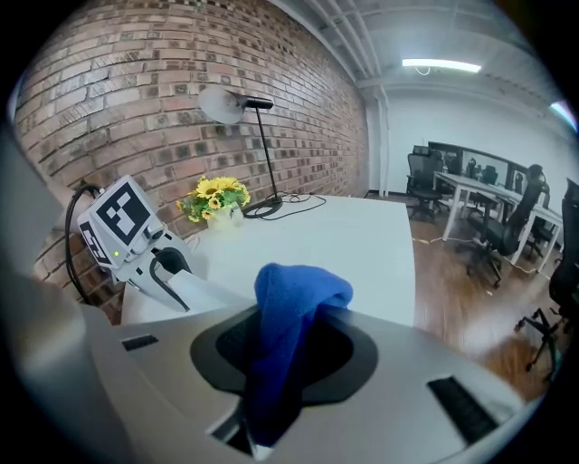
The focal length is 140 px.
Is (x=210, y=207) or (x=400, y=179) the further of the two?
(x=400, y=179)

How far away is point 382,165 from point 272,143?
3118mm

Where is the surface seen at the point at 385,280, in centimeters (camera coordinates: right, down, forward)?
(15.0, 7.6, 17.6)

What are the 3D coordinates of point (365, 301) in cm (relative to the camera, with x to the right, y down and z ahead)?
(10.4, 9.4, 15.6)

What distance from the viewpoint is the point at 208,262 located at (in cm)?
28.5

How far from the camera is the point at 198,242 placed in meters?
0.383

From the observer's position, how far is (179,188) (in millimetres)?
381

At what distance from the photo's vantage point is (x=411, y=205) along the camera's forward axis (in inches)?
83.83

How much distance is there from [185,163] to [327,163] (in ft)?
3.651

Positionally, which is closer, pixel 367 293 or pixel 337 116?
pixel 367 293

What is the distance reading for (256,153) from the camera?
1.931 ft

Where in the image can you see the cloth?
(288, 309)

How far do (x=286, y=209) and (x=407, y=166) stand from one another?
3428 millimetres

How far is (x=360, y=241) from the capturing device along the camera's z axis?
0.909 feet

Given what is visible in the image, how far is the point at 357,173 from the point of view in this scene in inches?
81.23

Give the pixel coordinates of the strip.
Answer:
(206, 294)

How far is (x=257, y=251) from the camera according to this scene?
30.1cm

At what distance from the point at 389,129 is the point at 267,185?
3.373 meters
